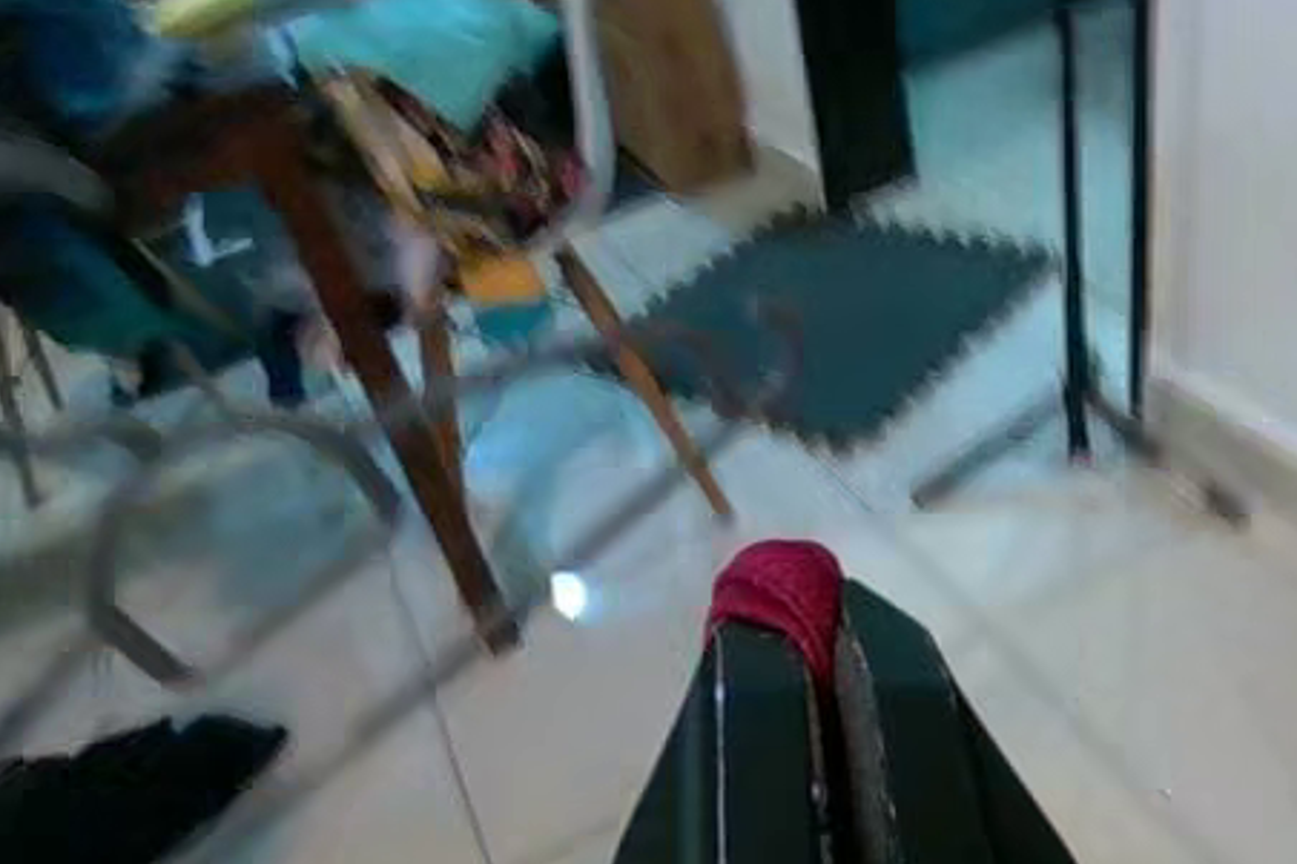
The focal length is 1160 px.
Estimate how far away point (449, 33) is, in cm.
103.6
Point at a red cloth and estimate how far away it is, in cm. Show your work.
Position in the image: (784, 584)
Endpoints: (714, 599), (839, 619)
Apparent size = √((839 − 714)² + (619 − 599)²) = 127 px
True size ≈ 1.1 cm
Distance = focal length × true size / apparent size = 1160 × 1.1 / 127 = 10.0 cm
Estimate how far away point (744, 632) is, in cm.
9.2
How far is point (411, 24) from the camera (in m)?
1.03
